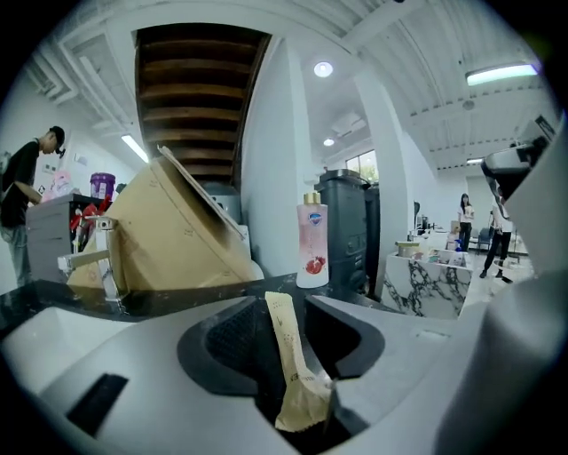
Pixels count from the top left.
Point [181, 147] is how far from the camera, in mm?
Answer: 1443
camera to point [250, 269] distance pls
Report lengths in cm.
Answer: 40.6
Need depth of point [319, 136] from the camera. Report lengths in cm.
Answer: 355.8
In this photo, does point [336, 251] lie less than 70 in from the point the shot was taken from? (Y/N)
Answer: Y
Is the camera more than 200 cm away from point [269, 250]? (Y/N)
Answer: N
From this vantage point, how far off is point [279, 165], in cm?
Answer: 82.3
